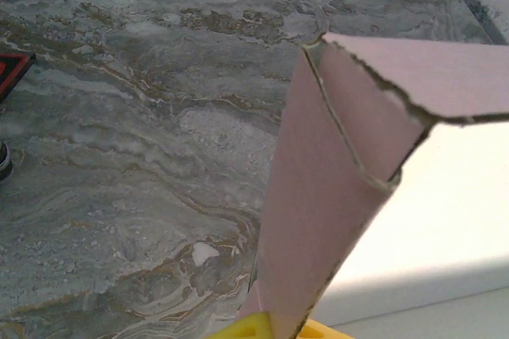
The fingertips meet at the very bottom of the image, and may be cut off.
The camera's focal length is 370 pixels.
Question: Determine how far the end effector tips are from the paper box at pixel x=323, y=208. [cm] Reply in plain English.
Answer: 4.9 centimeters from the fingertips.

